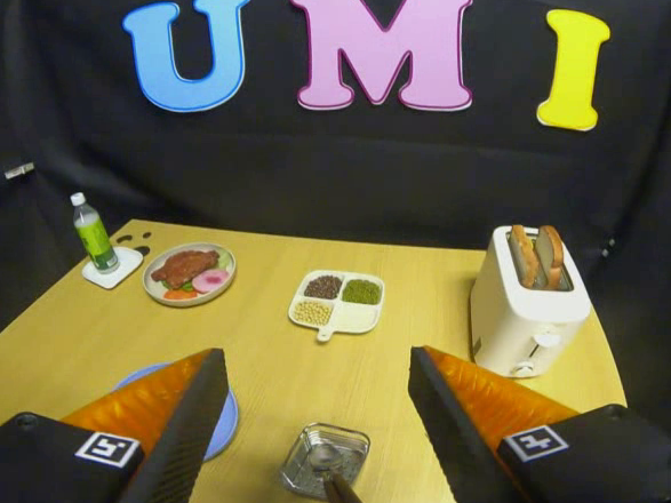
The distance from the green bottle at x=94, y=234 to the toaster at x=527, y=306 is 83.2 cm.
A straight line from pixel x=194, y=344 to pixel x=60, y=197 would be 84.6 cm long.
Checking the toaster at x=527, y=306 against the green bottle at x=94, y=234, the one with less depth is the toaster.
